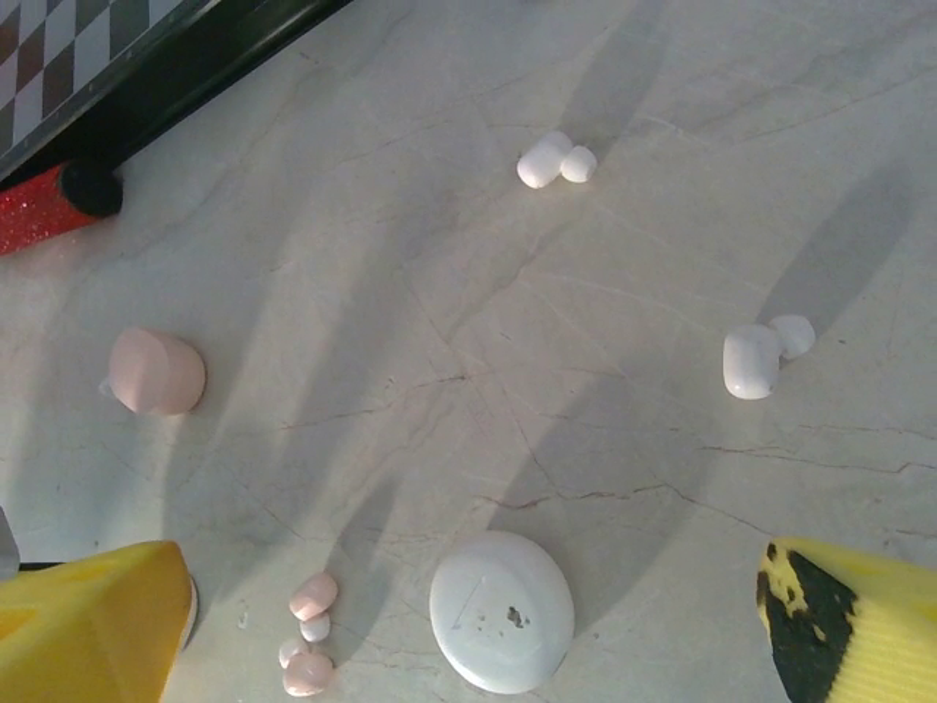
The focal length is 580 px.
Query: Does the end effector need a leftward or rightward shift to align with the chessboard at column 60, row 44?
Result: Left
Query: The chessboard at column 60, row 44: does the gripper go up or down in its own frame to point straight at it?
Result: Up
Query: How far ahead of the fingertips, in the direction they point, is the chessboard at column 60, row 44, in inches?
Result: 13.7 inches
